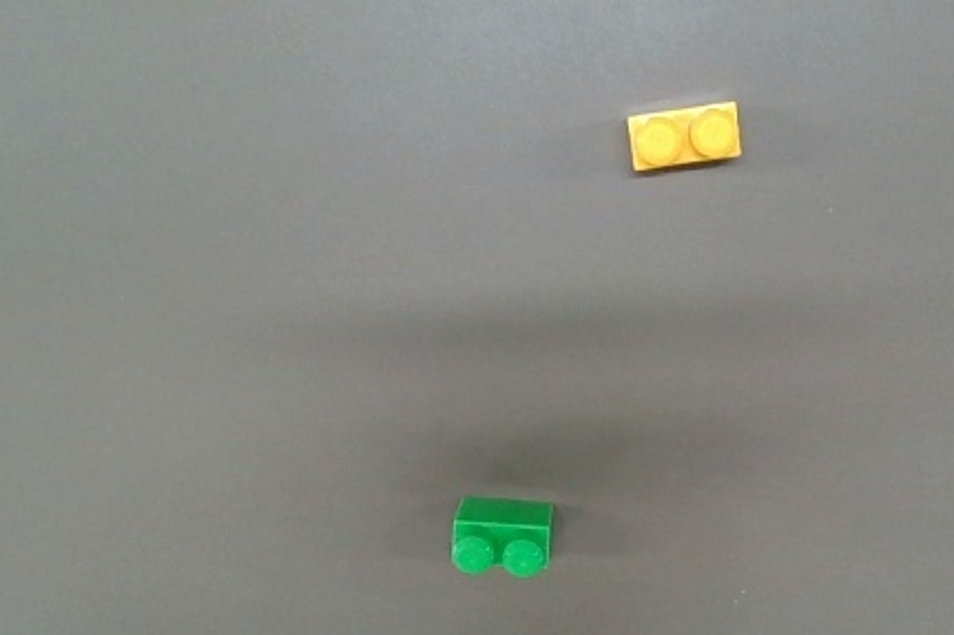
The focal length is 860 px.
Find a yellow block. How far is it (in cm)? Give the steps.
Position in the image: (696, 133)
Opposite edges: (632, 144), (737, 128)
Size in pixels = √((737 − 632)² + (144 − 128)²) = 106 px
Real size ≈ 6.0 cm
Depth = focal length × real size / size in pixels = 860 × 6.0 / 106 = 48.7 cm
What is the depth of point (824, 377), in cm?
56.6
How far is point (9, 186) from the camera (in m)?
0.533
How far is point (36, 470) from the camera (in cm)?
58.4
